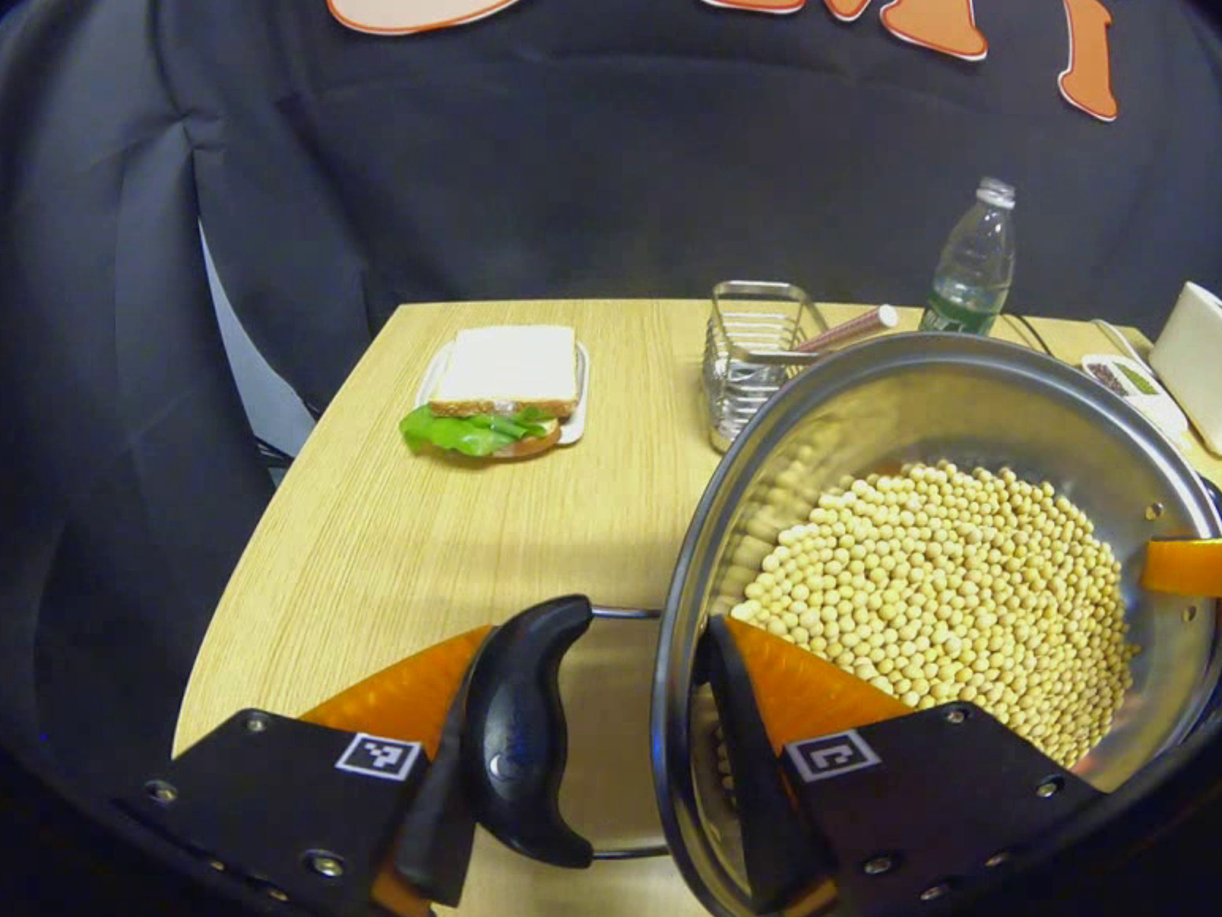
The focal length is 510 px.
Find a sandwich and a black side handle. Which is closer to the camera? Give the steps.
Sandwich: at (502, 398), depth: about 33.5 cm
Black side handle: at (515, 726), depth: about 8.0 cm
Depths: 8.0 < 33.5
Answer: black side handle
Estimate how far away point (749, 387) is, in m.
0.329
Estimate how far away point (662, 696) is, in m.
0.087
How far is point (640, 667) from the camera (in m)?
0.224
